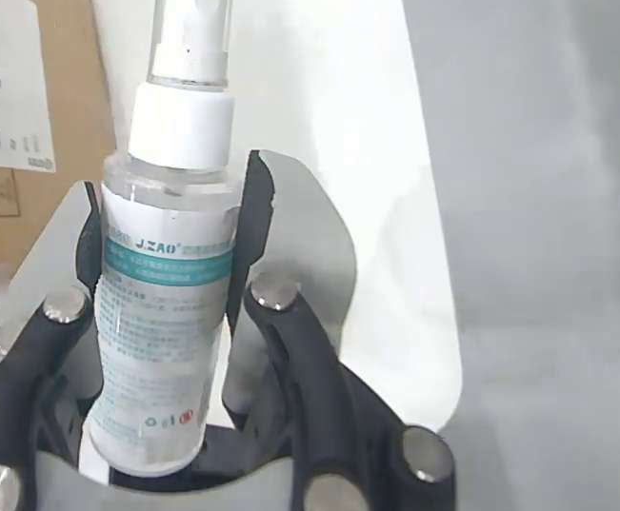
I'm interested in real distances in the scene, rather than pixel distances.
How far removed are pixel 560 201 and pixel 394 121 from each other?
62.3 centimetres

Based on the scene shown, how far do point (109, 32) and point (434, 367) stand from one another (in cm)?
33.0

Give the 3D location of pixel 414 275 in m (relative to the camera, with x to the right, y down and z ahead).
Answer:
(0.054, 0.011, 0.277)

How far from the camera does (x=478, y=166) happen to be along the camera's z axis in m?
0.840

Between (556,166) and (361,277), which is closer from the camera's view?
(361,277)

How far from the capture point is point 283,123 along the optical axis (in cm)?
29.1

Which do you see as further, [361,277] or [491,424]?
[491,424]

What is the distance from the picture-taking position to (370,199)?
0.915 feet

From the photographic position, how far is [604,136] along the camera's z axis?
2.541ft

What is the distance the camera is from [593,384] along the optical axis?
2.694 feet

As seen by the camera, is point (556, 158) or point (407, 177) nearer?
point (407, 177)

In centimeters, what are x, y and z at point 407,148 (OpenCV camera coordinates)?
(5.2, -5.9, 27.0)

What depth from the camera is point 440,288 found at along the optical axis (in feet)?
0.896

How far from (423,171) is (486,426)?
2.346 feet

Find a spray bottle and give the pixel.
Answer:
[184,107]

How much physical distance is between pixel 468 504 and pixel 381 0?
2.872 ft

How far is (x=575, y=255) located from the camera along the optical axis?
2.656 feet

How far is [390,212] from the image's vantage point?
0.908ft
